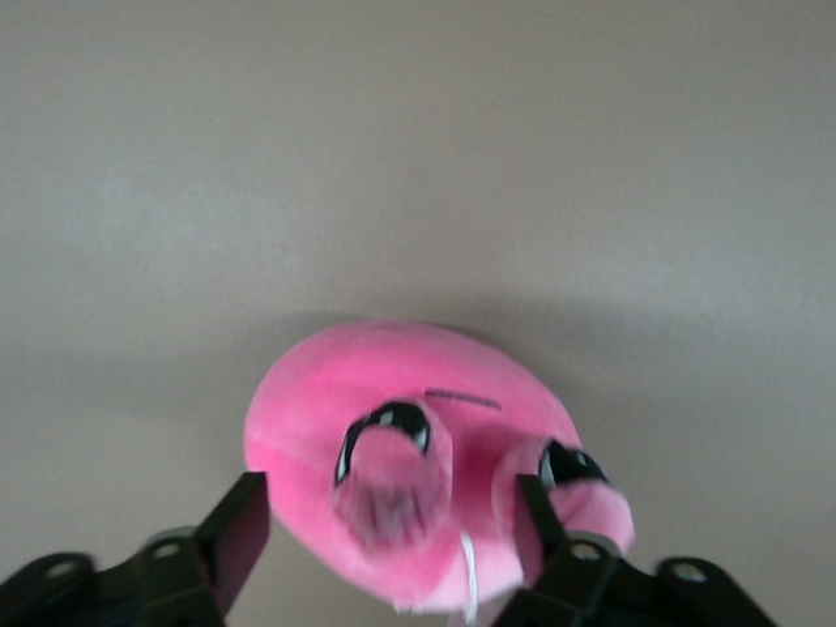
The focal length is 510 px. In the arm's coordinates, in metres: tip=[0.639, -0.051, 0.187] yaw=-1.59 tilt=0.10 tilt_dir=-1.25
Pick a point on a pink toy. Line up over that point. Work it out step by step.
Pink toy: pixel (393, 431)
Going straight down, the gripper lands at: (389, 501)
Error right in the image ≈ 0.002 m
Error up in the image ≈ 0.022 m
Image right, in the arm's axes = (cos(yaw), sin(yaw)) = (cos(-1.59), sin(-1.59)) = (-0.019, -1.000)
Image up, in the arm's axes = (-sin(yaw), cos(yaw)) = (1.000, -0.019)
Move = error right × image right + error up × image up = 0.002 × (-0.019, -1.000) + 0.022 × (1.000, -0.019) = (0.022, -0.002) m
Goal = tip + move = (0.639, -0.051) + (0.022, -0.002) = (0.661, -0.053) m
Distance to move = √(0.022² + (-0.002)²) = 0.022 m
Lined up before the move (within 0.02 m)? 0.022 ≥ 0.02, so no
